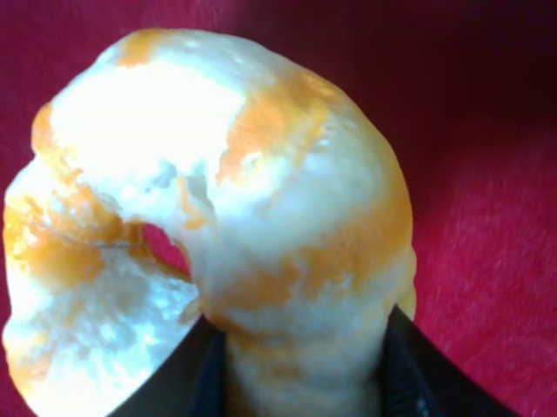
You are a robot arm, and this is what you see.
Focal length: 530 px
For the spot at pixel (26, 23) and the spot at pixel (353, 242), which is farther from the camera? The spot at pixel (26, 23) is the farther one.
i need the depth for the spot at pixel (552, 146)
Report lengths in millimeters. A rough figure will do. Approximately 217 millimeters.
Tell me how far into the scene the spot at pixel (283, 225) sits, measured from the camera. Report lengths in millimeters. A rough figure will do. 90 millimeters from the camera.
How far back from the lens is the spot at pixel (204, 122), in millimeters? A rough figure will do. Roughly 95 millimeters from the viewpoint.
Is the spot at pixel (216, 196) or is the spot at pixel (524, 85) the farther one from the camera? My answer is the spot at pixel (524, 85).
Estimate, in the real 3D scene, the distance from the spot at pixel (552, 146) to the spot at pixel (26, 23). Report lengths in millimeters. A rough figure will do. Roughly 218 millimeters.
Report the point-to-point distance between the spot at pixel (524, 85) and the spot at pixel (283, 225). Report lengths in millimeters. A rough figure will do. Approximately 161 millimeters.
